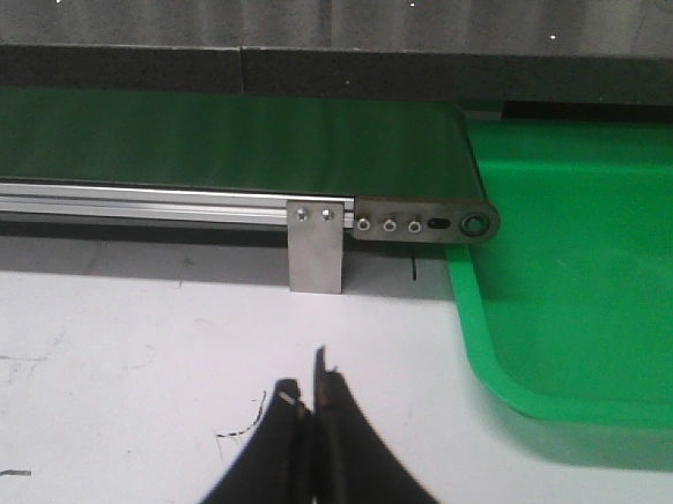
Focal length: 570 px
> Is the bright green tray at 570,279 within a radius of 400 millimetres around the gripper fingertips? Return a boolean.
true
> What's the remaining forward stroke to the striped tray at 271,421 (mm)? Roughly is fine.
I don't see the striped tray anywhere in the frame.
